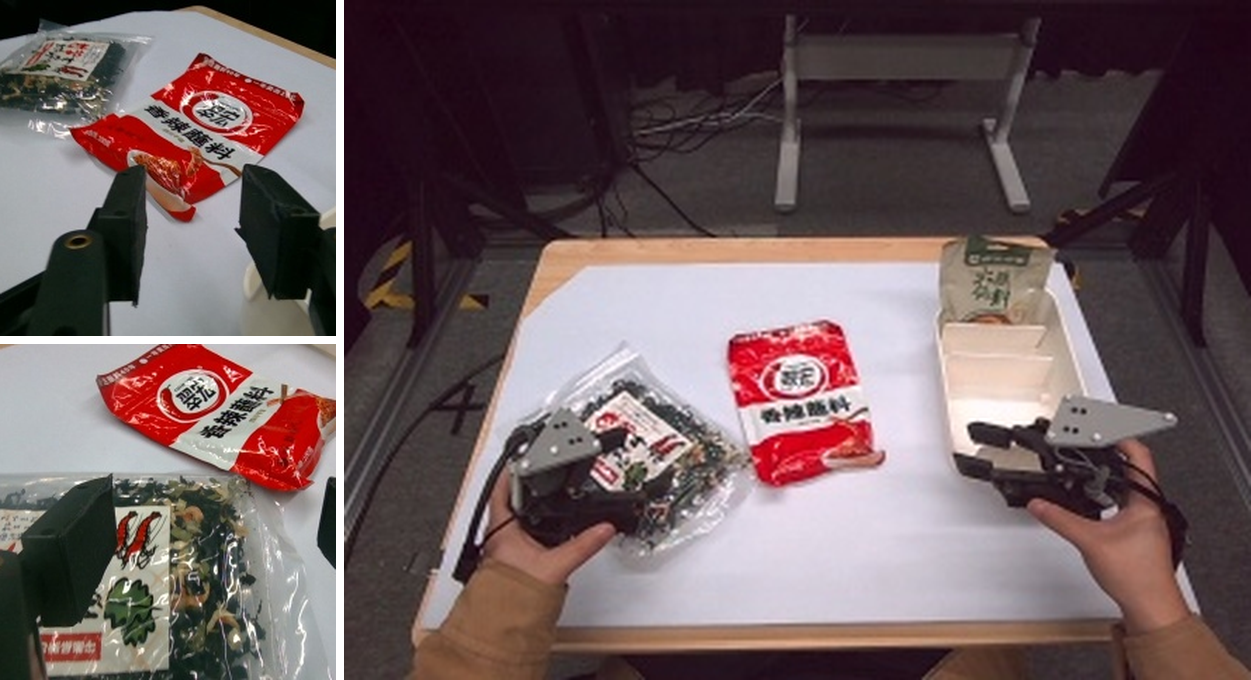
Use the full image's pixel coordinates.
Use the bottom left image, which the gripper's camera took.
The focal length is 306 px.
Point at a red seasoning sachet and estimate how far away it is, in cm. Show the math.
Location: (225, 406)
Edges: (119, 368), (321, 452)
Span in the image = sqrt((321 - 119)**2 + (452 - 368)**2) = 219 px
True span ~ 21.1 cm
Depth = focal length * true span / span in the image = 306 * 21.1 / 219 = 29.5 cm
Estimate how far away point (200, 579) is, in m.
0.174
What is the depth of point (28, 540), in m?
0.072
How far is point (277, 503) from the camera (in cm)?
23.9
